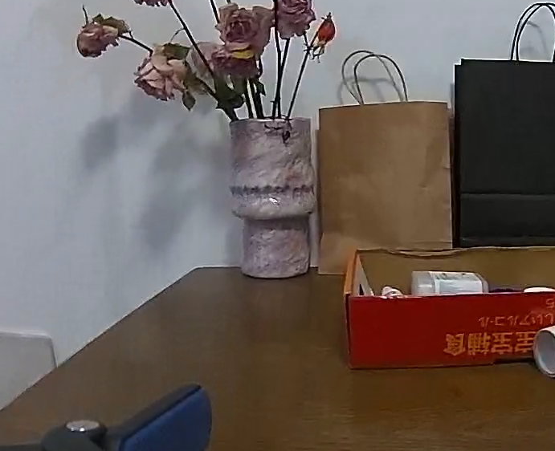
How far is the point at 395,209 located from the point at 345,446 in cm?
54.3

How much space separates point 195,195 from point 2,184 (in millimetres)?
428

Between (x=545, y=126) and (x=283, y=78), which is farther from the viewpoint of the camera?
(x=283, y=78)

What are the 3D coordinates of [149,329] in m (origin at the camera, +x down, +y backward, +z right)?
(0.120, -0.696, -0.154)

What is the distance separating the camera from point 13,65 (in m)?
1.086

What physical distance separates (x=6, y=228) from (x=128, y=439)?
115.6 cm

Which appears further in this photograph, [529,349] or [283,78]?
[283,78]

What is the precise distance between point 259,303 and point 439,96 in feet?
1.453

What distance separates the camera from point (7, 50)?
1086 mm

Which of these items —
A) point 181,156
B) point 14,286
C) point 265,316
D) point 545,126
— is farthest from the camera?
point 14,286

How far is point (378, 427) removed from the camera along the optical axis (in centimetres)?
42.1

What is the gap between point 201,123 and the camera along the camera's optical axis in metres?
1.021

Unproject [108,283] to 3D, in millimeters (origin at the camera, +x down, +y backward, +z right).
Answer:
(106, -1106, -324)

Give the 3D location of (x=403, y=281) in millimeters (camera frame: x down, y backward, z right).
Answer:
(70, -736, 156)

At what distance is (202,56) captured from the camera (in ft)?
2.810

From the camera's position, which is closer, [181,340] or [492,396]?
[492,396]

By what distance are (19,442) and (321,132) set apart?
67.5cm

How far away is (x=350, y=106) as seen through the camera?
0.925m

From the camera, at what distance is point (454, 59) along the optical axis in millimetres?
914

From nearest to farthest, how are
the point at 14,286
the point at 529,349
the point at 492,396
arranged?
the point at 492,396 → the point at 529,349 → the point at 14,286

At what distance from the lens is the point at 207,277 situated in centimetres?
95.1

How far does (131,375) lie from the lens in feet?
1.809

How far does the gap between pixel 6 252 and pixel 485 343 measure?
985 mm
